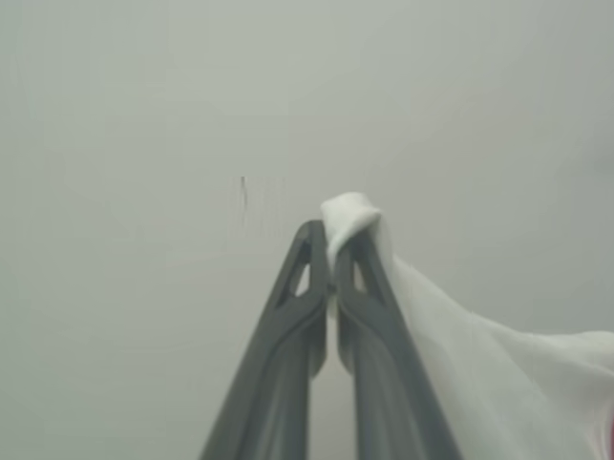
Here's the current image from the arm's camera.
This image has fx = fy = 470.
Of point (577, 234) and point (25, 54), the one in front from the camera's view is point (25, 54).
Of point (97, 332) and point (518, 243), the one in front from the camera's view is point (97, 332).
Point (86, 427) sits 57.3 cm from the camera.
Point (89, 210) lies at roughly 58.2 cm from the camera.
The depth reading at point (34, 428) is 56.2 cm.
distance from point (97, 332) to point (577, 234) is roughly 71.8 cm
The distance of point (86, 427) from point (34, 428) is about 5.4 cm.
